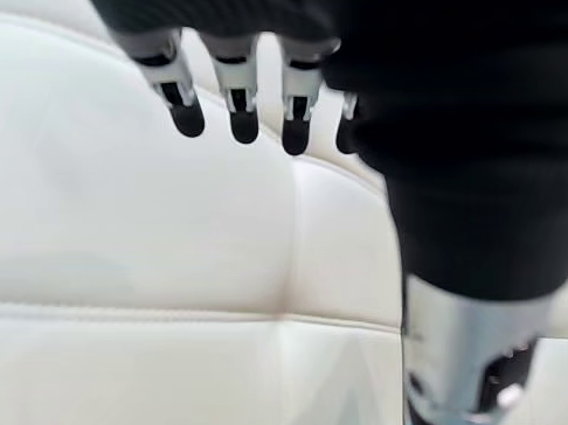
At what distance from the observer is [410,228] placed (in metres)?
0.060

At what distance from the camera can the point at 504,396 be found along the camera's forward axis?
7.2 cm

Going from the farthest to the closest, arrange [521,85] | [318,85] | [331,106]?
[331,106]
[318,85]
[521,85]

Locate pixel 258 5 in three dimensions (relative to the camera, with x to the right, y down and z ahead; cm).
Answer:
(-0.4, -3.5, 6.2)

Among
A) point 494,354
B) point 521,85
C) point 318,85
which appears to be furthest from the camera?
point 318,85

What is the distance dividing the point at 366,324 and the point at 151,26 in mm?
363

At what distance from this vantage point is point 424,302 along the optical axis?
6.4 cm

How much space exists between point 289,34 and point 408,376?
0.077 m

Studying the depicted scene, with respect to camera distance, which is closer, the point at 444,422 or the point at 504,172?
the point at 504,172

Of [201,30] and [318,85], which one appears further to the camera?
[318,85]

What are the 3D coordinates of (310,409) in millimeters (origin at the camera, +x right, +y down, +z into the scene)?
(23, 175, 306)

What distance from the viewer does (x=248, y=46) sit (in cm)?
10.4

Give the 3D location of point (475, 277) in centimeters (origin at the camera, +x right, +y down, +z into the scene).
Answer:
(3.0, 1.0, 5.5)

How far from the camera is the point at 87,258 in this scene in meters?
0.207

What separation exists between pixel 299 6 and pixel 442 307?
55mm

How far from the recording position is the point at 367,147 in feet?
0.191

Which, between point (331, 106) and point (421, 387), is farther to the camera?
point (331, 106)

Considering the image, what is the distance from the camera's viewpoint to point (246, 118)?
0.567ft

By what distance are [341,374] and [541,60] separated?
0.350 m

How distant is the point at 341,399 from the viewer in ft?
1.097

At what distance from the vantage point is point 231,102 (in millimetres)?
159

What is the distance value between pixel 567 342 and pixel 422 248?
60.1 centimetres
